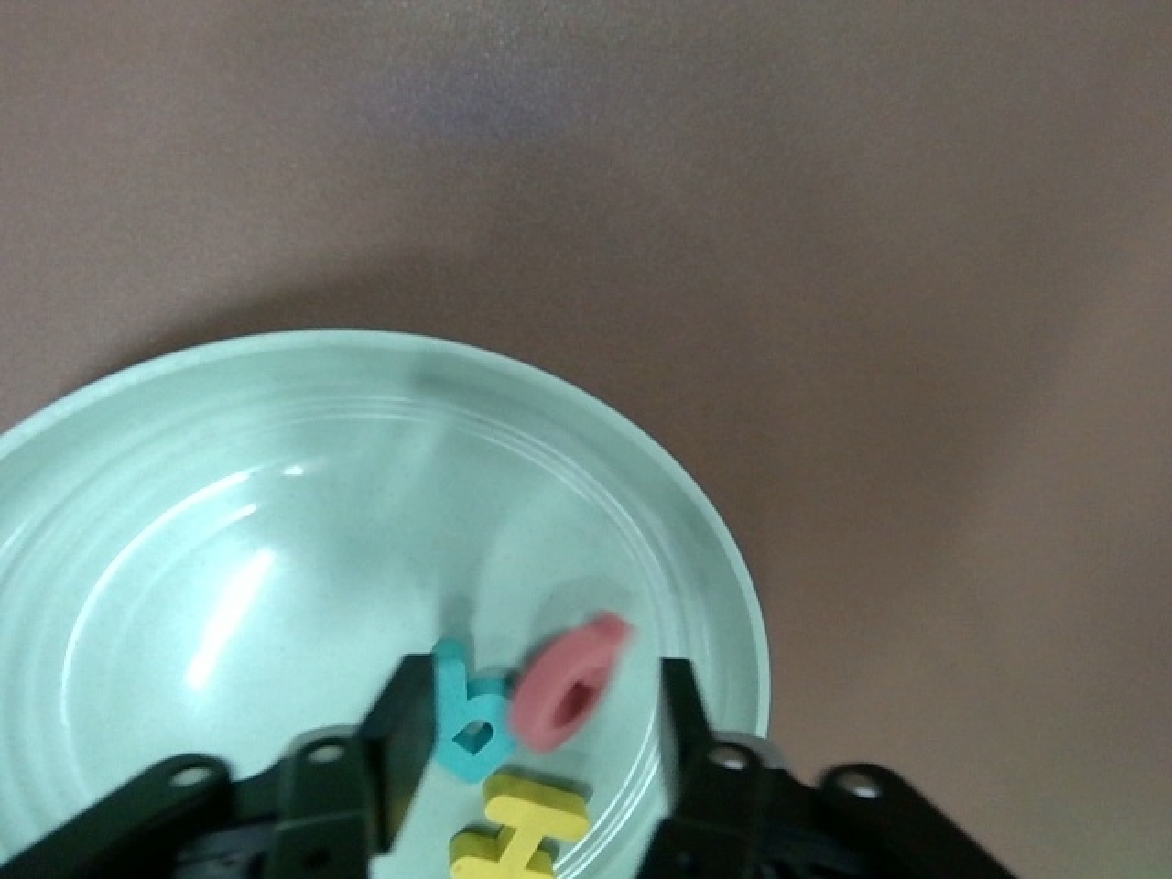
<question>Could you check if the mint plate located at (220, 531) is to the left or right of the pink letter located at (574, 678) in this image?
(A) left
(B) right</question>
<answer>A</answer>
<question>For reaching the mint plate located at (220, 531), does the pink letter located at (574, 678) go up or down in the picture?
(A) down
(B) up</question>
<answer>B</answer>
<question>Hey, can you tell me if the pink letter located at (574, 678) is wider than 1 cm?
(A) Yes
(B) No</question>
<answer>A</answer>
